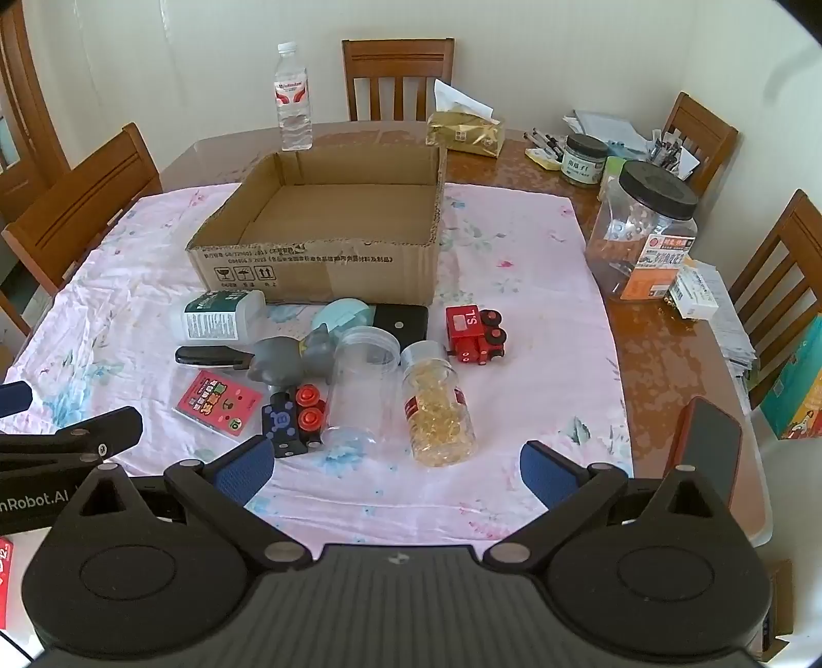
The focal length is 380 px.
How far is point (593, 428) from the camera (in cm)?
29.1
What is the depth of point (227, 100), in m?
1.20
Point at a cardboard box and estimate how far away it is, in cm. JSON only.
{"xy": [327, 223], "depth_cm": 45.1}
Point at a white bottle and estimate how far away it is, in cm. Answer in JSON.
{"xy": [289, 77], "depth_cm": 51.3}
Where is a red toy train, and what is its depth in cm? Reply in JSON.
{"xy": [478, 337], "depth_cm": 32.2}
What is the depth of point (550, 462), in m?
0.11
